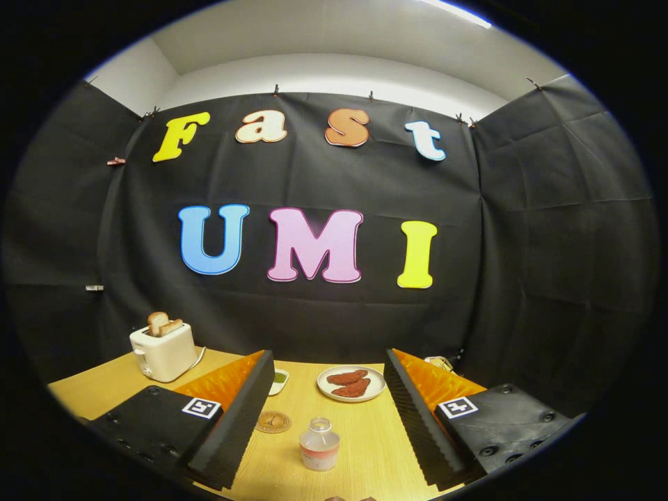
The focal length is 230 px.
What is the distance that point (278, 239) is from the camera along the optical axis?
2.642 feet

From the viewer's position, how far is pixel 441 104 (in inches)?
38.36

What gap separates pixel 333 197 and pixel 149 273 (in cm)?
88.1

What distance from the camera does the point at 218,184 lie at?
0.82 m

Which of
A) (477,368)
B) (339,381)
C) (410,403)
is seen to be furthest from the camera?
(477,368)

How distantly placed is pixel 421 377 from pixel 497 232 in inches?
37.31

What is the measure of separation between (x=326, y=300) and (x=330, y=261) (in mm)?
161

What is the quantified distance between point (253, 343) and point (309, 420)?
486mm

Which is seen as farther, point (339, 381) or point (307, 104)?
point (307, 104)

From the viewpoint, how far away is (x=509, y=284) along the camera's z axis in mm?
670

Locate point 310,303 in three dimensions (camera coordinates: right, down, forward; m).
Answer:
(-0.083, 0.217, 0.790)

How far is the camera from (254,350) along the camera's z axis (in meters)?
0.76

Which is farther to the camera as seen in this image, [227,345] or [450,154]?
[450,154]

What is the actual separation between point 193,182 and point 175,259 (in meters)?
0.38

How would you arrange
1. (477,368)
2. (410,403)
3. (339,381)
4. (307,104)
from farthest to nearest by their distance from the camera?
(307,104) → (477,368) → (339,381) → (410,403)

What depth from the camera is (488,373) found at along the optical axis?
62.0 centimetres

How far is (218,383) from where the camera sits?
86mm

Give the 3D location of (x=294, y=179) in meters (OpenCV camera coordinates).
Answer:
(-0.152, -0.318, 0.838)

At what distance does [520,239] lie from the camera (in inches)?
25.57

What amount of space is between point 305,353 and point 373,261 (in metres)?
0.47

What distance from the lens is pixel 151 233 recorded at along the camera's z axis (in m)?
0.78

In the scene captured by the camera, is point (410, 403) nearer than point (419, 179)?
Yes

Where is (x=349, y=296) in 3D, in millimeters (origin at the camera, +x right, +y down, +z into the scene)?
(56, 187, 801)
